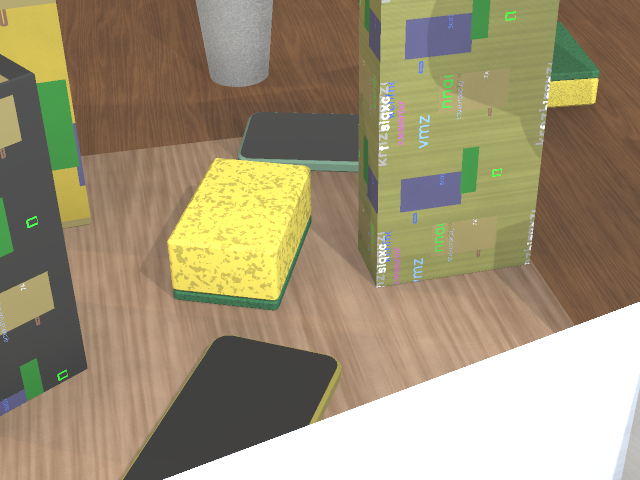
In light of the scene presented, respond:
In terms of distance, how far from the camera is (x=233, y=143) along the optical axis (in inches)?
29.56

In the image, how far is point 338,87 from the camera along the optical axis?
825mm

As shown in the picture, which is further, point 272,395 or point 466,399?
point 272,395

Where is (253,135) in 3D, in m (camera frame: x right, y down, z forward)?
(-0.046, -0.072, 0.743)

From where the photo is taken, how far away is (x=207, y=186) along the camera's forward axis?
24.61 inches

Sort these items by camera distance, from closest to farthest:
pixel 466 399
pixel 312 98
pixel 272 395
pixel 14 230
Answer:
pixel 466 399 < pixel 14 230 < pixel 272 395 < pixel 312 98

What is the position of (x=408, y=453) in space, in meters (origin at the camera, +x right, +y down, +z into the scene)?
(0.030, 0.073, 0.365)

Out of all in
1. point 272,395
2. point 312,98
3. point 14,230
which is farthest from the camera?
point 312,98

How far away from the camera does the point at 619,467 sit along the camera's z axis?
435 mm

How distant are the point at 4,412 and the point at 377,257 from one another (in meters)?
0.21

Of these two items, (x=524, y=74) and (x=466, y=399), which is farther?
(x=524, y=74)

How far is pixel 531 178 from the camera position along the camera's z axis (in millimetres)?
590

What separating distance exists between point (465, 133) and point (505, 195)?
5.0cm

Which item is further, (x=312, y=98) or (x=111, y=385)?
(x=312, y=98)

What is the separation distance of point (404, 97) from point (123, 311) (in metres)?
0.20

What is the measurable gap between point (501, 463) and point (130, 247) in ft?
1.05

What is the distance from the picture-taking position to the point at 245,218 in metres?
0.60

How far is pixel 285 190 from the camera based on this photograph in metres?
0.62

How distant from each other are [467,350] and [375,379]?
0.05 m

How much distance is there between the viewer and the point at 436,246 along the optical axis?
1.971ft

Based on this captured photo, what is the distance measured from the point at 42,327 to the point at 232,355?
96 millimetres

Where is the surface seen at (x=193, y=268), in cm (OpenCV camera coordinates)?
(-6.9, 1.6, 58.6)

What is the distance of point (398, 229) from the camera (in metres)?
0.59
